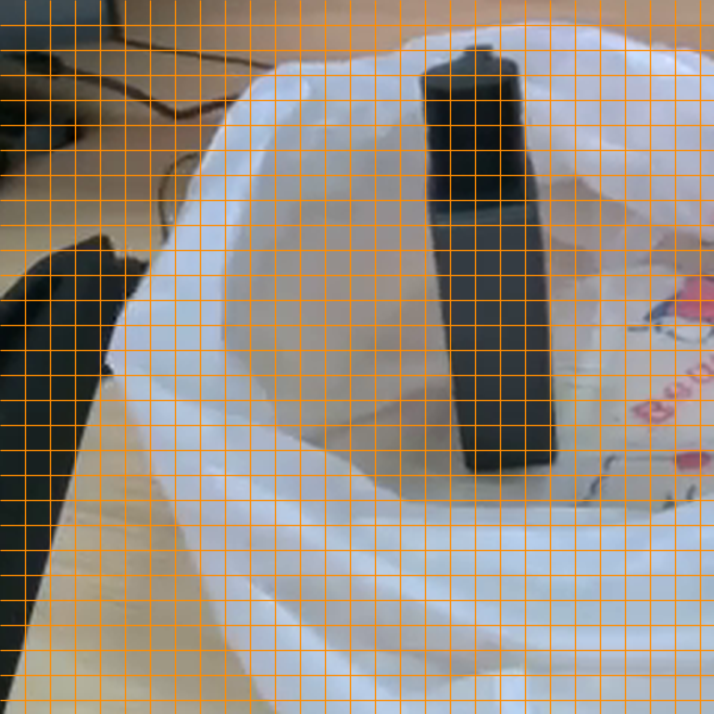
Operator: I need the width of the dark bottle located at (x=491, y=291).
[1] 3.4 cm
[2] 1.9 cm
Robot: [1] 3.4 cm
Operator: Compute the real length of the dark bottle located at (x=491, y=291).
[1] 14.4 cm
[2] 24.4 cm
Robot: [1] 14.4 cm
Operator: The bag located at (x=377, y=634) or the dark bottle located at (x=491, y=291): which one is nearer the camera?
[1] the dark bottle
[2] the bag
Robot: [2] the bag
